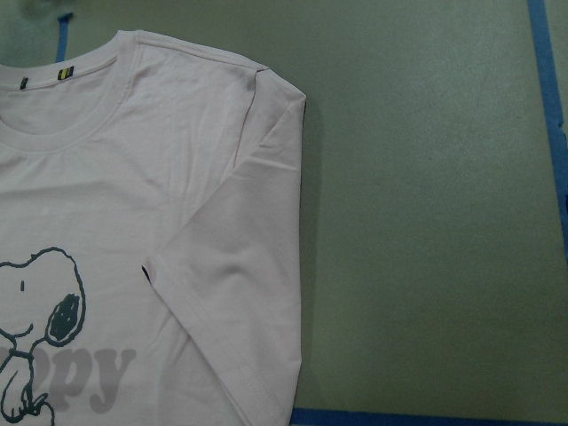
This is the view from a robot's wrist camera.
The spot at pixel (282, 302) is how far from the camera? 0.276 meters
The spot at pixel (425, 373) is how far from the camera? 0.244 meters
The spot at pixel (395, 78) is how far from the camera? 0.292 meters
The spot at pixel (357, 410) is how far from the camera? 0.249 meters
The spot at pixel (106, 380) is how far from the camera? 0.299 meters
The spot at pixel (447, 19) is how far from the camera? 0.292 meters
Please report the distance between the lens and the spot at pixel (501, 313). 0.240 meters
